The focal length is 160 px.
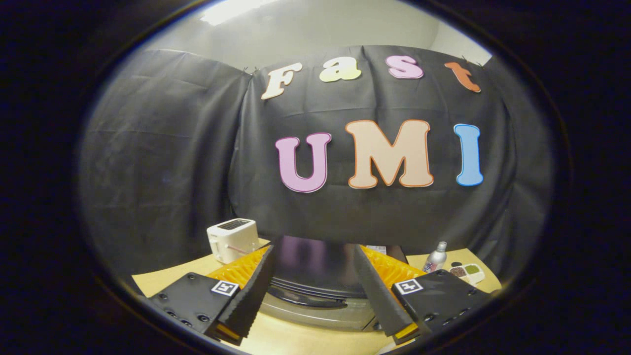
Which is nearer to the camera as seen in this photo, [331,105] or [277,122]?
[331,105]

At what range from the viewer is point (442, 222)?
503 mm

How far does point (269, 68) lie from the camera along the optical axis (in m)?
0.852

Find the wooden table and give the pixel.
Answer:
(162,281)

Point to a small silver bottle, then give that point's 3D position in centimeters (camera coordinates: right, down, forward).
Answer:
(436, 257), at (31.3, 22.8, 30.5)

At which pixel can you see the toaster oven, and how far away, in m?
(315, 268), 0.271 m

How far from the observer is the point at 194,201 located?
26.36 inches

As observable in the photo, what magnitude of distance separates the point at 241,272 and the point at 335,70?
3.132ft

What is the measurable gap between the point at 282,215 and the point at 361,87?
2.677ft

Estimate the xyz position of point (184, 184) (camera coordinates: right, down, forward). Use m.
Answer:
(-0.708, 0.005, 0.624)

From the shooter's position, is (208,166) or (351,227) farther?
(208,166)

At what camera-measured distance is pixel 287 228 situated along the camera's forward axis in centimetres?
79.3

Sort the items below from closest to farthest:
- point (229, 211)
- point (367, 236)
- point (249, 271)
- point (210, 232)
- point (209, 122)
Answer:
point (249, 271), point (210, 232), point (367, 236), point (209, 122), point (229, 211)

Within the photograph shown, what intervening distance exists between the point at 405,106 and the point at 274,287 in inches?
30.42

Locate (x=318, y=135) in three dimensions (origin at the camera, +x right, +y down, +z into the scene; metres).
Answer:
(-0.005, -0.242, 0.682)

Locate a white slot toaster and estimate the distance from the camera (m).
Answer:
(232, 240), 0.505 m

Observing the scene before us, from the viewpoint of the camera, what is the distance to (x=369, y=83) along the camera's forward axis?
57.8 cm

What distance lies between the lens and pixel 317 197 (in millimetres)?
706

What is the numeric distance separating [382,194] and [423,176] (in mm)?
182

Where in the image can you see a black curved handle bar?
[305,298]

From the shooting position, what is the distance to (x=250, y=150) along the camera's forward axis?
0.857m

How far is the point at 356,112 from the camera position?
608mm
